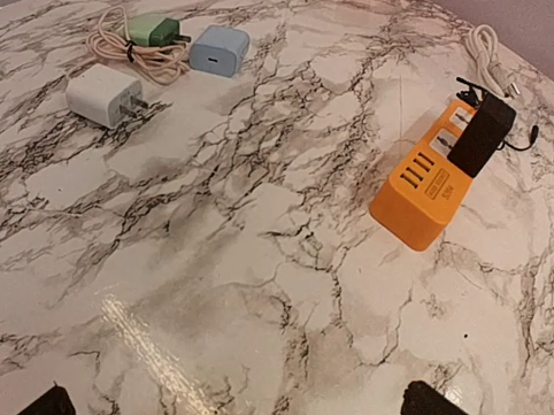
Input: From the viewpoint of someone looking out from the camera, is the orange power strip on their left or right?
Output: right
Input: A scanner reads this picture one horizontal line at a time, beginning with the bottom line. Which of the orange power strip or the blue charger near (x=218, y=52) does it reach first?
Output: the orange power strip
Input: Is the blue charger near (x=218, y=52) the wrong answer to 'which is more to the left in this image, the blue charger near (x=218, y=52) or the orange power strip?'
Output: no
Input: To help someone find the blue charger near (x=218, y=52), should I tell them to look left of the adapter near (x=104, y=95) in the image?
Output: no
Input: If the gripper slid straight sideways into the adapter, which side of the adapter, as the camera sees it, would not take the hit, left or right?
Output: left
